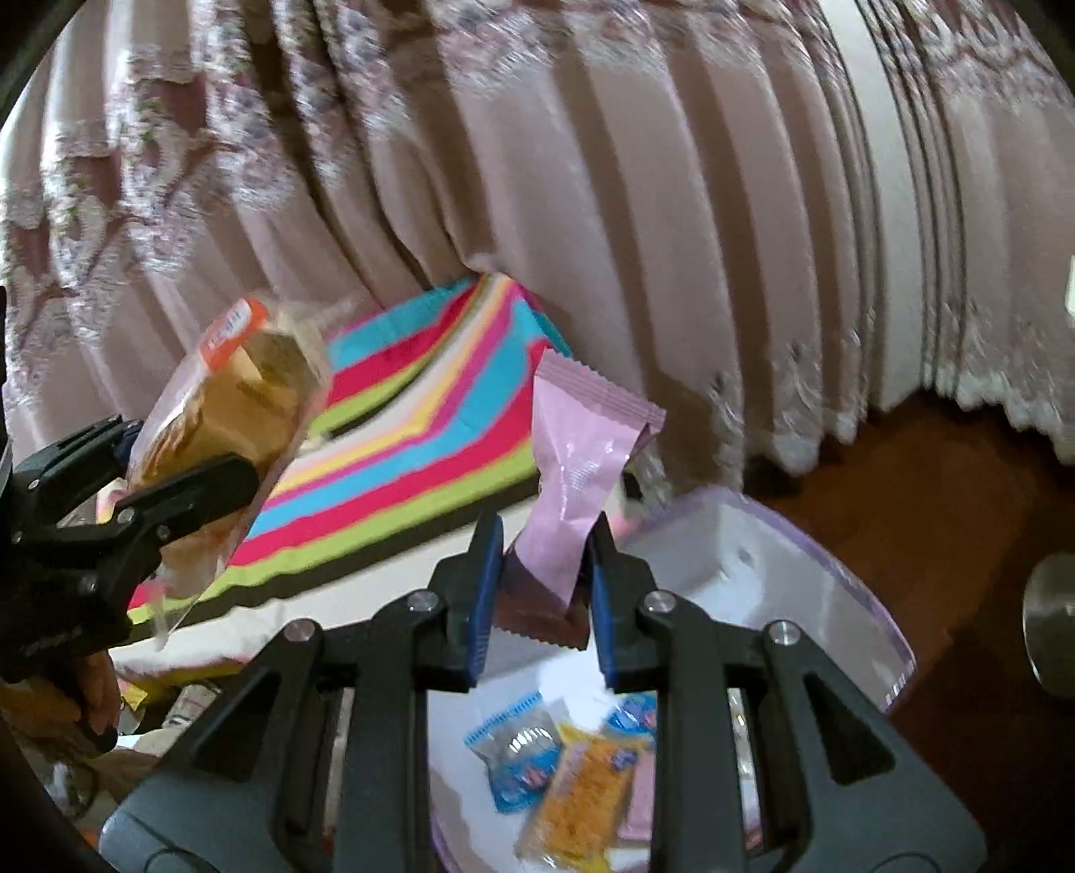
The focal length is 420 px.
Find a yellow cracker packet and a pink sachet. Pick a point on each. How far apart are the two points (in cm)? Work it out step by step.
Yellow cracker packet: pixel (584, 768), depth ≈ 23.5 cm
Pink sachet: pixel (591, 426), depth ≈ 11.1 cm
Gap across the image ≈ 26.7 cm
Depth gap = 23.5 - 11.1 = 12.4 cm
Total distance = sqrt(gap across the image^2 + depth gap^2) = sqrt(26.7^2 + 12.4^2) = 29.4 cm
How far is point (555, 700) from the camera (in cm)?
30.2
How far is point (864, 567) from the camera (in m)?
0.70
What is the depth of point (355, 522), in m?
0.41
